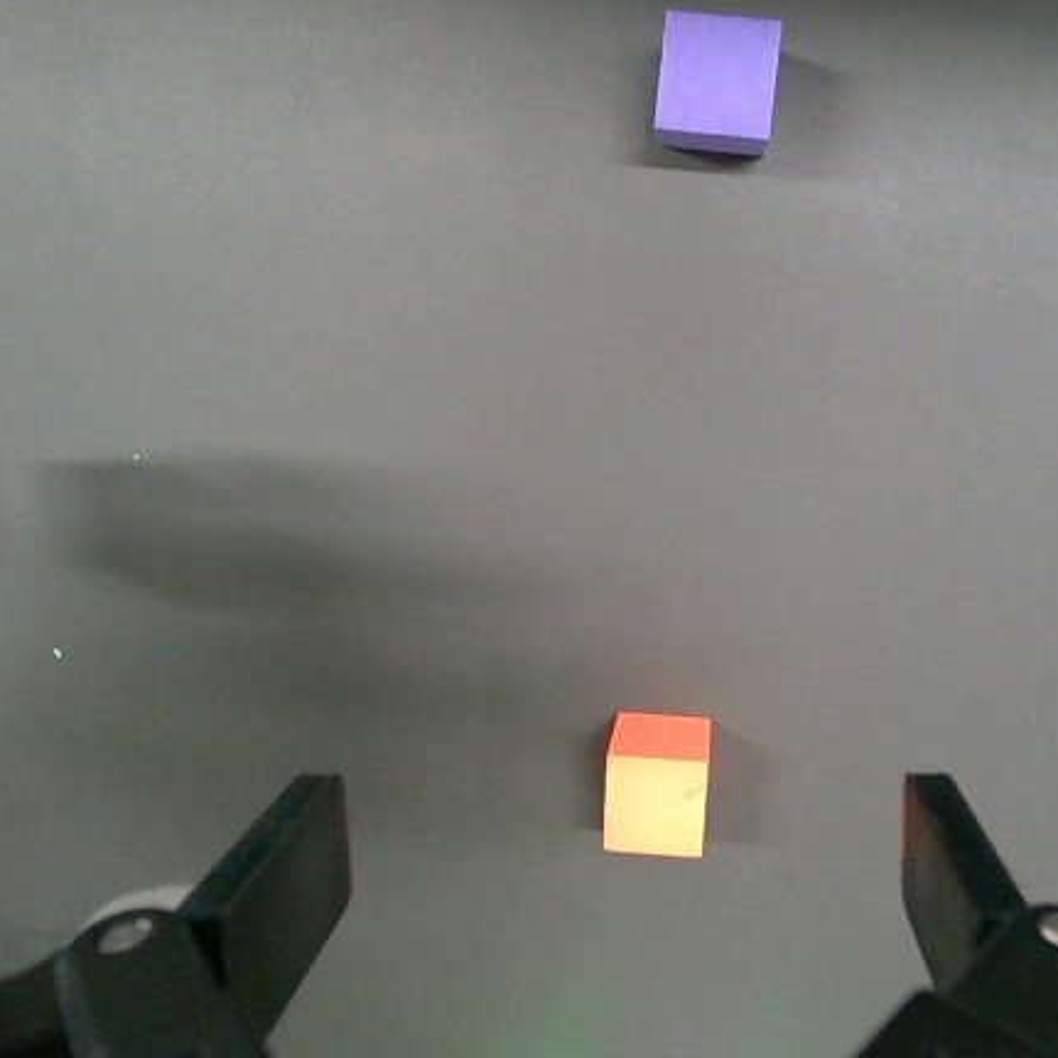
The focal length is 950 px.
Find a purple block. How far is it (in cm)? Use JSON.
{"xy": [718, 79], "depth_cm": 49.4}
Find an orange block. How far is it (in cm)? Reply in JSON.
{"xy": [659, 784], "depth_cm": 56.6}
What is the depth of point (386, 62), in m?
0.559
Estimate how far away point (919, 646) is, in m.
0.602
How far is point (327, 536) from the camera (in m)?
0.611
